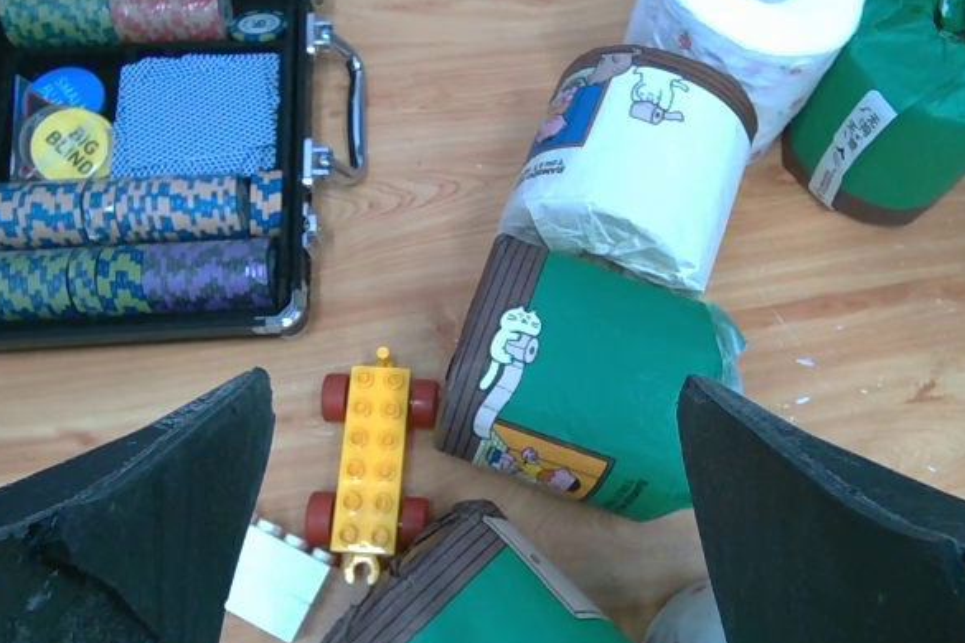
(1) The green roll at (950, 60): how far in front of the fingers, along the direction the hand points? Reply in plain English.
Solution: About 238 mm.
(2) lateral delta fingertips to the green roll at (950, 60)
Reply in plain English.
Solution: It comes to 236 mm to the right.
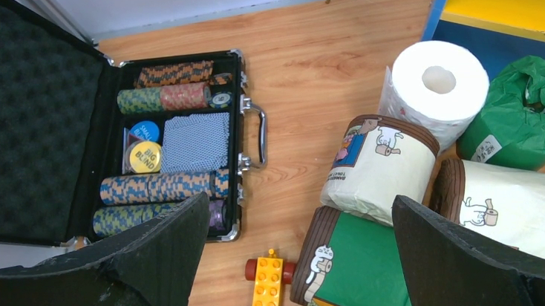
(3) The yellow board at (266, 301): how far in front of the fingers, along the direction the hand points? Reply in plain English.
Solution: About 31 mm.
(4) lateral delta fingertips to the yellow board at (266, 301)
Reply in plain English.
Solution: It comes to 43 mm to the left.
